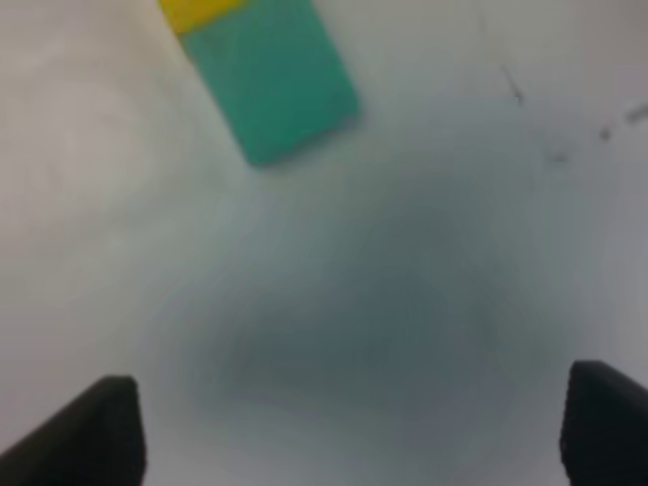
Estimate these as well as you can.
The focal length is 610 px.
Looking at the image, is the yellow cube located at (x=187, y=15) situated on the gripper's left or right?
left
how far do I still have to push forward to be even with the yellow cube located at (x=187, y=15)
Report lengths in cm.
12.8 centimeters
